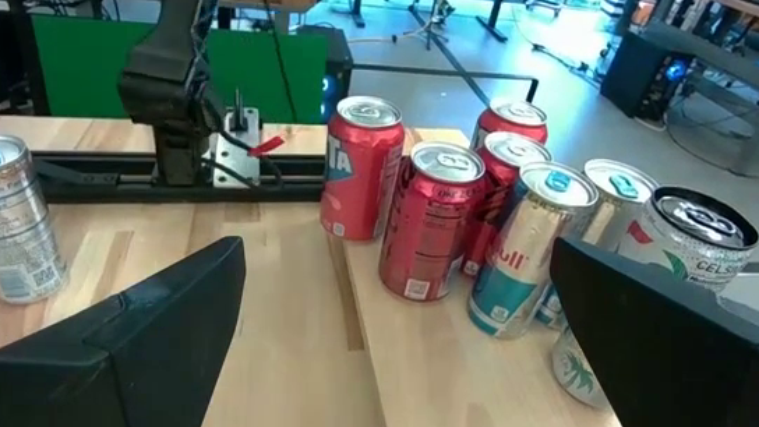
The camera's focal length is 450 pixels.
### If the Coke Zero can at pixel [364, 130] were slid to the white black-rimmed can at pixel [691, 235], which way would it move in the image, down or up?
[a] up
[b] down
[b] down

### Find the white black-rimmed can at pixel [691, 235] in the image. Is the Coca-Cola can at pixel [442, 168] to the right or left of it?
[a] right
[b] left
[b] left

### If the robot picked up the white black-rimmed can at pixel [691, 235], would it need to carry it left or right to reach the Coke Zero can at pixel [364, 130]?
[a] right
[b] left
[b] left

